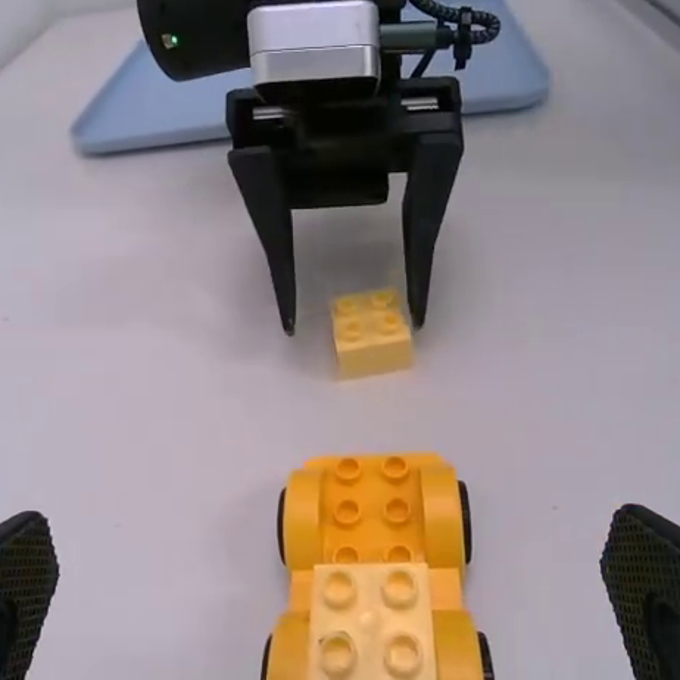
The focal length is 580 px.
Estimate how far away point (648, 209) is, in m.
0.321
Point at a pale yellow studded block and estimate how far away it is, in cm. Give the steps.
Position in the image: (371, 614)
Edges: (311, 621), (431, 621)
Apparent size = 431 - 311 = 120 px
True size ~ 3.1 cm
Depth = focal length * true size / apparent size = 580 * 3.1 / 120 = 15.0 cm
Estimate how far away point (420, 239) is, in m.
0.241
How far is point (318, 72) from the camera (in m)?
0.178
